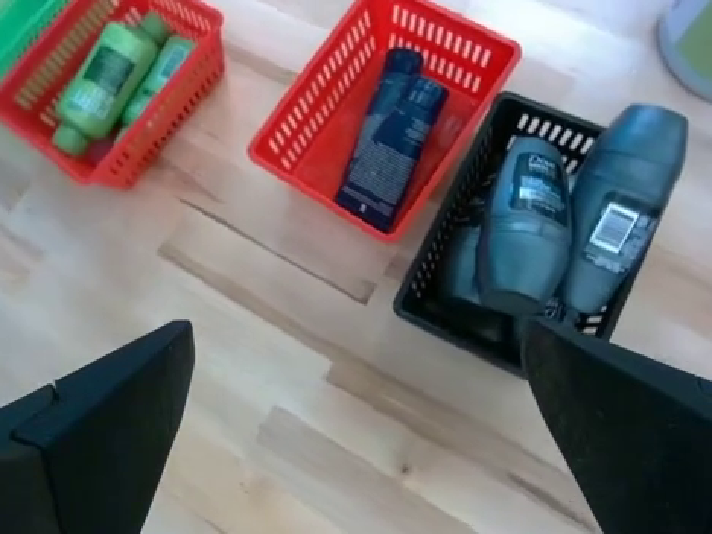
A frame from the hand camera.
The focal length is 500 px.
Q: In the wrist camera image, what side-to-side and up-down translation aligns the tool tip with the red basket located at x=128, y=151? Measure in cm. Leave out the unit. Use signs: + is right and down.
A: (-14.8, -0.7)
Q: how far in front of the tool tip is the red basket located at x=128, y=151, along the approach
Measure in cm. Leave out the unit.
A: 25.4
